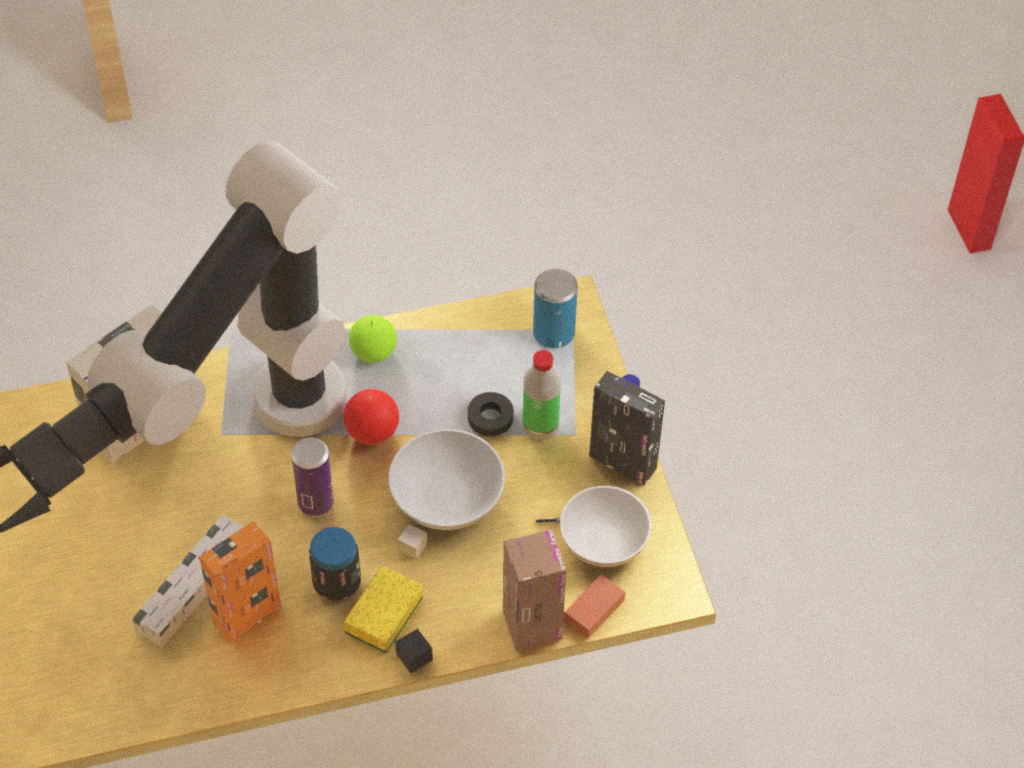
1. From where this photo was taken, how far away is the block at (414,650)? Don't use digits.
two hundred eighty-five centimetres
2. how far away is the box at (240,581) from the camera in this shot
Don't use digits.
two hundred eighty centimetres
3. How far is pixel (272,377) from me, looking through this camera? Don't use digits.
three hundred five centimetres
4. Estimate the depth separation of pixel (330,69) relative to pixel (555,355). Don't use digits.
one hundred twenty-one centimetres
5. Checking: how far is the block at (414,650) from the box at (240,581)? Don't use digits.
twenty-six centimetres
